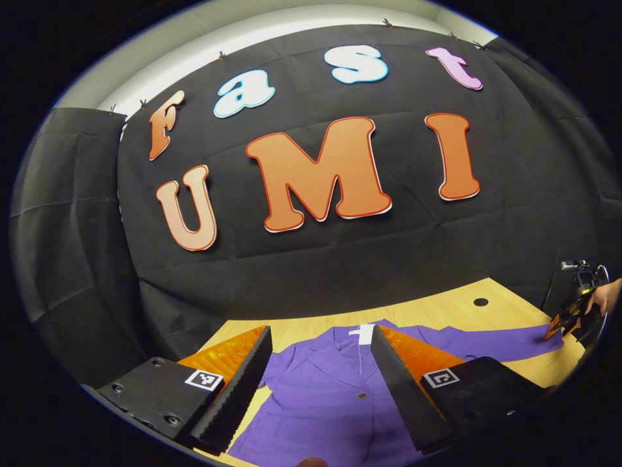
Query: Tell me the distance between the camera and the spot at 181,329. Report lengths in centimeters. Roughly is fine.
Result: 80 centimetres
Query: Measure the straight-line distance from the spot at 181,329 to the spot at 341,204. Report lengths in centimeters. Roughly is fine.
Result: 101 centimetres
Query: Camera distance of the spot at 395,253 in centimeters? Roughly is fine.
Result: 61 centimetres
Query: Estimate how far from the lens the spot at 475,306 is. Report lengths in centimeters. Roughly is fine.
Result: 48 centimetres
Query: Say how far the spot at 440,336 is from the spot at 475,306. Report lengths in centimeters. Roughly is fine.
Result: 19 centimetres
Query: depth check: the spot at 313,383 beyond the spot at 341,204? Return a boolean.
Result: false
